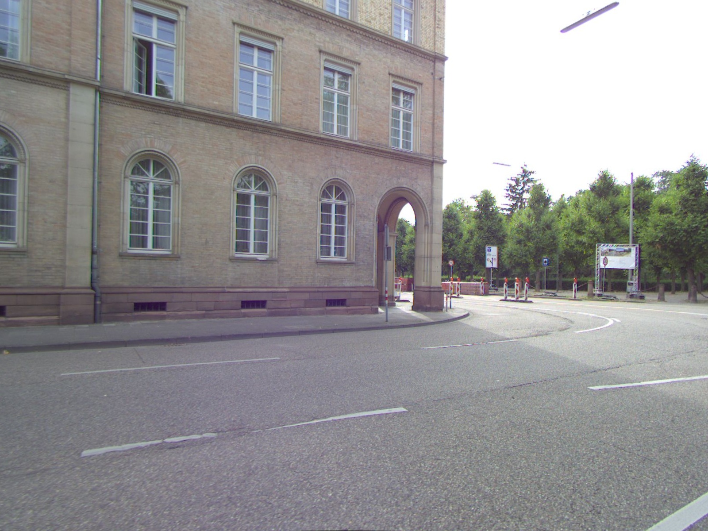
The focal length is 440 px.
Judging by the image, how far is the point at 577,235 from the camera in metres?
39.1

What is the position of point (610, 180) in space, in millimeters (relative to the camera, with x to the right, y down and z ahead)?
(21908, -7010, 37595)

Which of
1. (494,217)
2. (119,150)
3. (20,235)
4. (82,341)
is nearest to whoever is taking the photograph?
(82,341)

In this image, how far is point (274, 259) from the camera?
14.2 meters

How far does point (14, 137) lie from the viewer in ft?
33.6

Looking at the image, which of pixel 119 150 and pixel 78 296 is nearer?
pixel 78 296

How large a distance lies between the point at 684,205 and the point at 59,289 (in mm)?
36711

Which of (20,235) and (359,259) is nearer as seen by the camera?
(20,235)

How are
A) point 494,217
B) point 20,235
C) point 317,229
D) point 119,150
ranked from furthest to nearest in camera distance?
point 494,217, point 317,229, point 119,150, point 20,235

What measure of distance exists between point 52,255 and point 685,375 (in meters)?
13.2

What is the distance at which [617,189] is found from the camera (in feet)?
123

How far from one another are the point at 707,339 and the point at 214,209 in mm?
13236

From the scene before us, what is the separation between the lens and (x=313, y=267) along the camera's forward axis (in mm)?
14931

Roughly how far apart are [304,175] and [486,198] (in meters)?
39.2

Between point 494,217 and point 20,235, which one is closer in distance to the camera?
point 20,235

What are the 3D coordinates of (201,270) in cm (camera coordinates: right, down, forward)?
(-456, 14, 1291)

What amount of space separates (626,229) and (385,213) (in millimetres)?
26070

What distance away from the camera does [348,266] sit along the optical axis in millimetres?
15730

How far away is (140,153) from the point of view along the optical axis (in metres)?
12.1

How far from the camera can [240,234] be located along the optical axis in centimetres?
1425

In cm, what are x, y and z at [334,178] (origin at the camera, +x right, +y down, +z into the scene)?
(-69, -296, 1549)

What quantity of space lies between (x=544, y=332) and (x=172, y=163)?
11.2 meters

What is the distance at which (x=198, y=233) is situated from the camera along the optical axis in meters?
12.9
